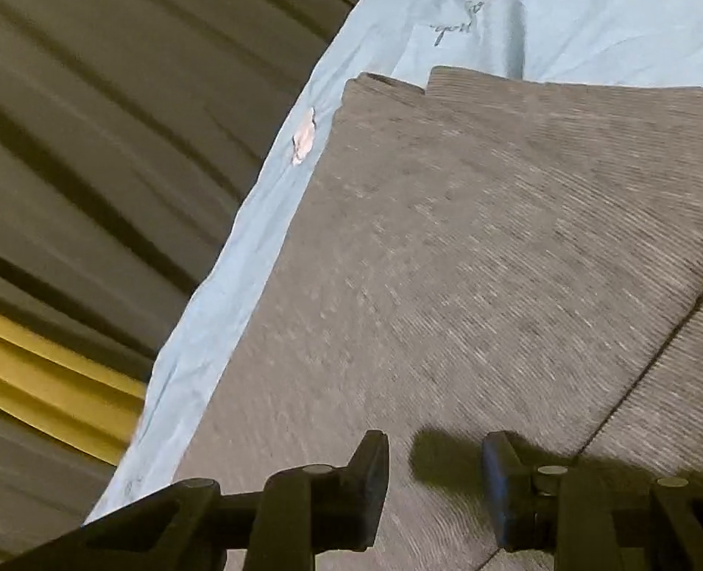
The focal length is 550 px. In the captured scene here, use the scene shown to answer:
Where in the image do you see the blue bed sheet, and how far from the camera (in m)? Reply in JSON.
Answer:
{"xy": [648, 9], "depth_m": 0.159}

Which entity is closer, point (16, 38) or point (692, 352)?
point (692, 352)

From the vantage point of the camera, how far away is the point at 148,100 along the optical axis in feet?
3.091

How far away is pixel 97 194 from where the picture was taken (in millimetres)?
935

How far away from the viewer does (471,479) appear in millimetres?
137

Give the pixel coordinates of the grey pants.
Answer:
(500,274)

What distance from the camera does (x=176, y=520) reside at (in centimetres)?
7.6

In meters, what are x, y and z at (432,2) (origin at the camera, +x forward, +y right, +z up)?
(0.301, 0.044, 0.176)

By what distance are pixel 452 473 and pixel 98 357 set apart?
96.7 cm

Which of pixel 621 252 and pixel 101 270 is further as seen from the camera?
pixel 101 270

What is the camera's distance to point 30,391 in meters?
0.889

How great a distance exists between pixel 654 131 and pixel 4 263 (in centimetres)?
105.9

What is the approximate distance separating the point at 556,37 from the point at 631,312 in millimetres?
132

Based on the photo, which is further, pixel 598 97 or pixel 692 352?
pixel 598 97

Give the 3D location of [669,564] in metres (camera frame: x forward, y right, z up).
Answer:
(0.060, 0.044, -0.040)

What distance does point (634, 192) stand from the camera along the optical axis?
0.435 ft

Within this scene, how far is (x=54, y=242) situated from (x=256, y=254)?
72.1 cm

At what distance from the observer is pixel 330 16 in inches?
41.25

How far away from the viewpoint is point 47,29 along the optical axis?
83.4 cm
